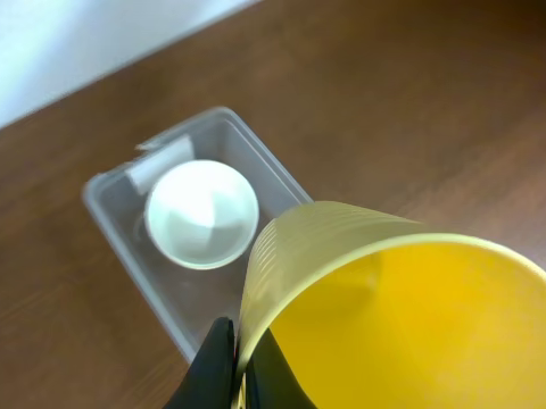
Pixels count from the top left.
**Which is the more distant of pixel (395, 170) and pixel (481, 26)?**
Pixel (481, 26).

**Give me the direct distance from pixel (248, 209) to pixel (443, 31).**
19.0 in.

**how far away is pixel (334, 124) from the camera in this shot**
21.3 in.

